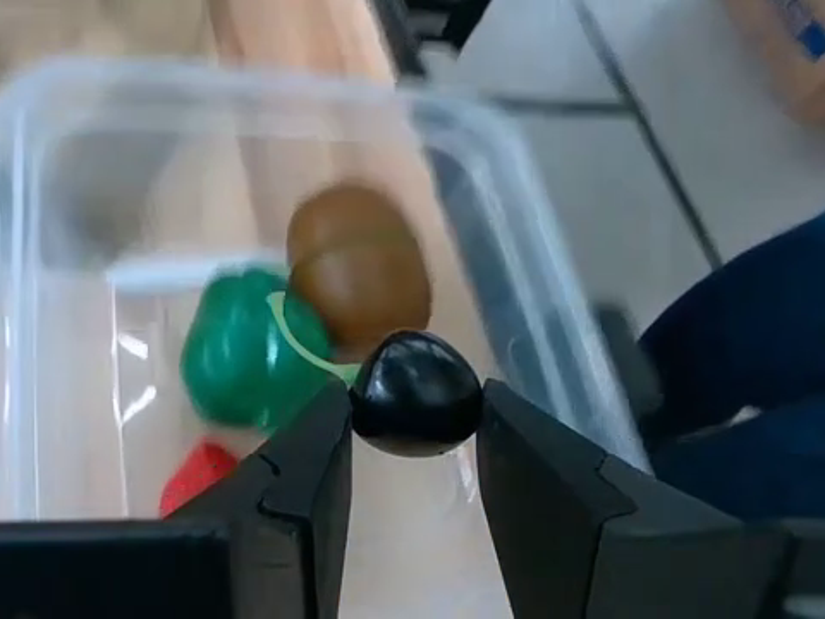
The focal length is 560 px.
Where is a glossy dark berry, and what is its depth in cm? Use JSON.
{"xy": [416, 394], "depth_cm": 10.0}
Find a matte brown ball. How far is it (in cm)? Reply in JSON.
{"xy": [360, 267], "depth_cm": 19.5}
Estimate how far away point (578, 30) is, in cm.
201.9
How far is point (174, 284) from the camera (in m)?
0.21
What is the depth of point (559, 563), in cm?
6.9
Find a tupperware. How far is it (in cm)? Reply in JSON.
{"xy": [9, 310], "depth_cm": 12.9}
